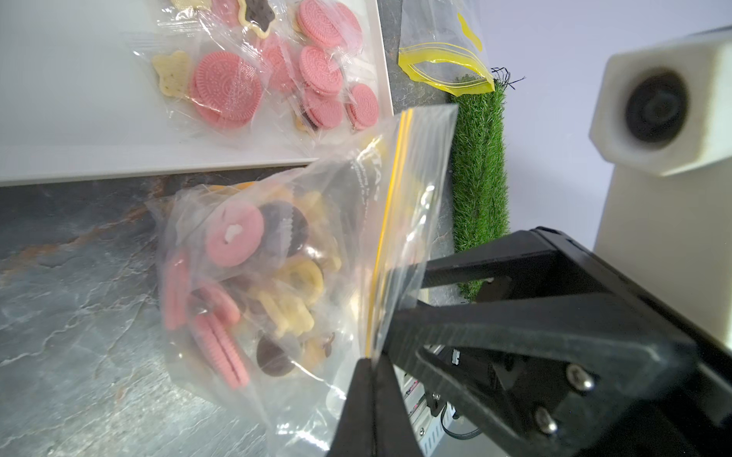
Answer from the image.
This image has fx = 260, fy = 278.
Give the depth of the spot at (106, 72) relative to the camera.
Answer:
Maybe 15.4 centimeters.
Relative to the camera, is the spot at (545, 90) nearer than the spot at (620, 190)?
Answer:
No.
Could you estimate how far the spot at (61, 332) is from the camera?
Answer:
I'd estimate 14.3 centimeters.
